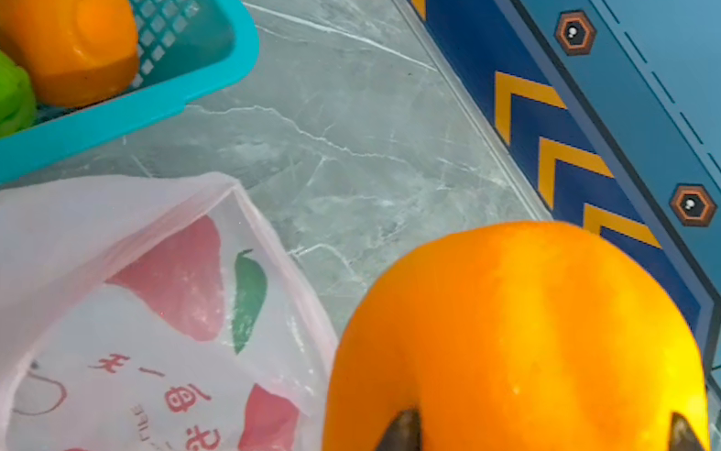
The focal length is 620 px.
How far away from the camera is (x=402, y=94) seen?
1.859 ft

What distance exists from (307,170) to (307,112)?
4.8 cm

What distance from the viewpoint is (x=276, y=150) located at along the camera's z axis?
0.487m

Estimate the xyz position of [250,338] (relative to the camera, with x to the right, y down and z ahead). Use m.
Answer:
(-0.038, 0.038, 0.272)

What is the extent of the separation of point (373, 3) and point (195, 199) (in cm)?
42.0

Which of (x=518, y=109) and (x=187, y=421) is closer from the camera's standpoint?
(x=187, y=421)

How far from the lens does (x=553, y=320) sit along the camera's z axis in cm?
8.9

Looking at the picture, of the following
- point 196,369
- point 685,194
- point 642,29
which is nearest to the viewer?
point 196,369

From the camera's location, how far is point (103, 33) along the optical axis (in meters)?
0.386

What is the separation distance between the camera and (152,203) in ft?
0.718

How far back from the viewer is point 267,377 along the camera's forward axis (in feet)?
0.937

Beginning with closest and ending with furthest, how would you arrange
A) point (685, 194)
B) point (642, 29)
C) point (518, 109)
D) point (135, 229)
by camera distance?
point (135, 229), point (642, 29), point (685, 194), point (518, 109)

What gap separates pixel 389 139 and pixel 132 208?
1.118 feet

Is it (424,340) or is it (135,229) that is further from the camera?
(135,229)

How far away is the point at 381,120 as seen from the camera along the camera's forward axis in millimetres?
545

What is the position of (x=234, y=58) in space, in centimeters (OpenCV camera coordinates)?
(-6.7, -8.9, 36.7)

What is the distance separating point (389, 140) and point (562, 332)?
46.0cm

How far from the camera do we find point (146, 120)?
1.096 feet

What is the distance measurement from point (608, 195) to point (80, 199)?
1.693 feet

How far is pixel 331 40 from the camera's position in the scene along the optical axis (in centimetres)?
55.0

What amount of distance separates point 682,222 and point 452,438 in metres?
0.563

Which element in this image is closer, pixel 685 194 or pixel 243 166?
pixel 243 166

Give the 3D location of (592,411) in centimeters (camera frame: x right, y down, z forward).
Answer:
(3.1, 2.3, 8.2)
